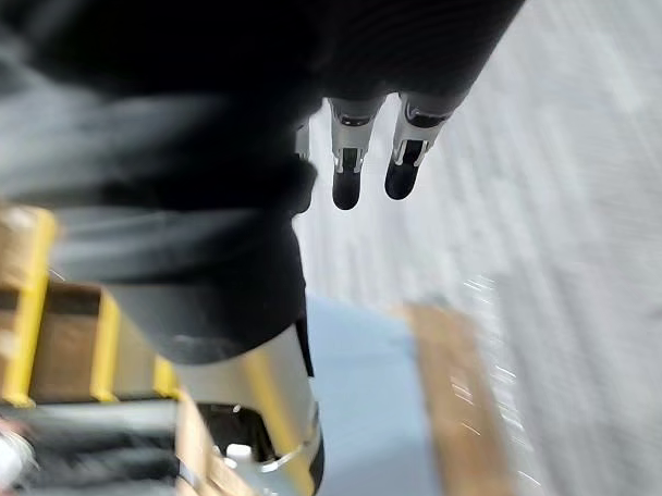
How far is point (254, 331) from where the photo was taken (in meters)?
0.08

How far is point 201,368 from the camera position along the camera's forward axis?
0.08 metres

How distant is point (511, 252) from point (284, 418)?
64.4 centimetres

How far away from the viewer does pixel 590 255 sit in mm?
527

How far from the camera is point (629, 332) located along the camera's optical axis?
47.1 cm

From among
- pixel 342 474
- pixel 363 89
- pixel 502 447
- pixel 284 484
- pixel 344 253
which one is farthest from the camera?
pixel 344 253

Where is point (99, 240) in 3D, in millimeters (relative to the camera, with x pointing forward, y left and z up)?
(56, 40, 1)

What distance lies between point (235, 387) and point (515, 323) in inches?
25.20

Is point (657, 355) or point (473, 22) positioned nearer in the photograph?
point (473, 22)

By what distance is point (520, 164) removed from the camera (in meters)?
0.64

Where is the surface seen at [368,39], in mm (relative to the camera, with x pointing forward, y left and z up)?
(64, -7, 40)

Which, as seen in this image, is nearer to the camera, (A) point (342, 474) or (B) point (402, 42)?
(B) point (402, 42)

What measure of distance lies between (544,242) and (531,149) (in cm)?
17.8

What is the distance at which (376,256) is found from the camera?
0.96 meters

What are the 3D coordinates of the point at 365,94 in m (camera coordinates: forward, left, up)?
(0.079, -0.008, 0.036)

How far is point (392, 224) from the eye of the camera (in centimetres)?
92.1

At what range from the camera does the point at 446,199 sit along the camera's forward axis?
0.78m

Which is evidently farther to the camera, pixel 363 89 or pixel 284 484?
pixel 284 484

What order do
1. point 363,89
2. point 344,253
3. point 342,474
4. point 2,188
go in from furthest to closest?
point 344,253 > point 342,474 > point 363,89 > point 2,188

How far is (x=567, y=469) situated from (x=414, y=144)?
2.062 ft

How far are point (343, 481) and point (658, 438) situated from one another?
420mm

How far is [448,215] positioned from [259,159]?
767 millimetres

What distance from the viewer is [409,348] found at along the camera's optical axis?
585mm
